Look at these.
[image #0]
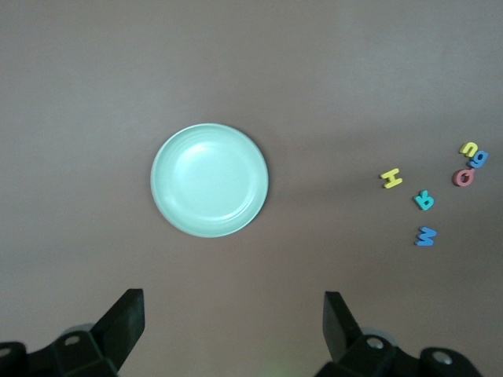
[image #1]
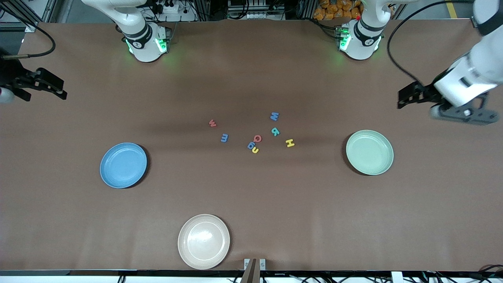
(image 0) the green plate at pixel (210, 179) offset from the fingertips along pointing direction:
15.3 inches
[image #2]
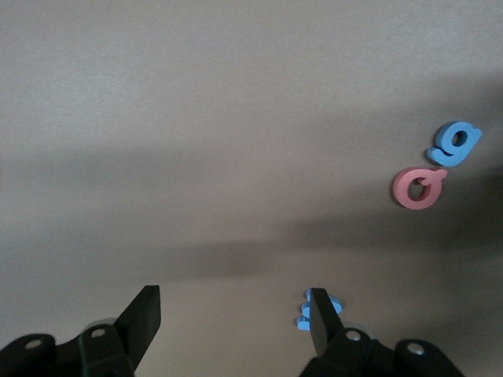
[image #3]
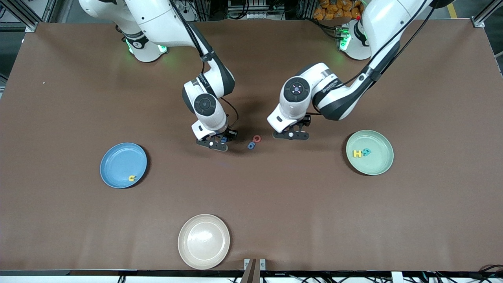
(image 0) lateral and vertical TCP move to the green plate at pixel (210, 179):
2.7 inches to the left and 2.0 inches up
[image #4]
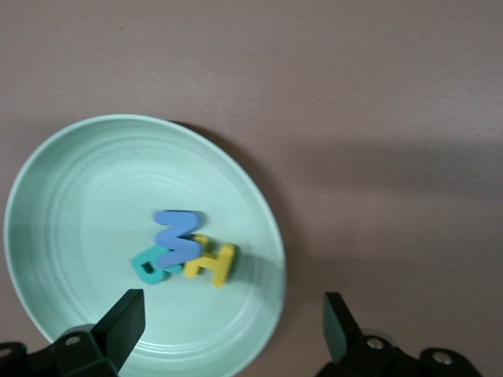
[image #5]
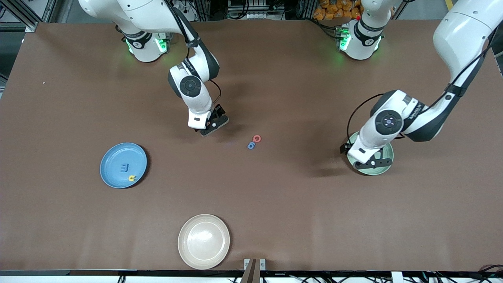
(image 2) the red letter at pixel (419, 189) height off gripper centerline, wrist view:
2.3 inches up
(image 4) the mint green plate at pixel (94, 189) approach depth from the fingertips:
2.4 inches
